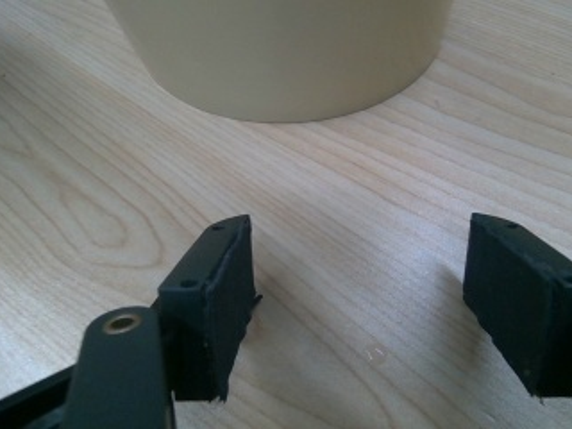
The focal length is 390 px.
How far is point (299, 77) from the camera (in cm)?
12.3
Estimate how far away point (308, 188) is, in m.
0.126
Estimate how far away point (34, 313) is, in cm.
10.5
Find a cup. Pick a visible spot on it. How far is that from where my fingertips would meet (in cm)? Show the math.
Where the fingertips would meet: at (357, 236), depth ≈ 11.2 cm
Cup: at (260, 59), depth ≈ 11.7 cm
Forward = object depth − fingertip depth = 11.7 − 11.2 = 0.5 cm
Right of the fingertips ≈ -2.9 cm
Down from the fingertips ≈ -5.3 cm
Total distance = √(forward² + right² + down²) = √(0.5² + (-2.9)² + (-5.3)²) = 6.1 cm
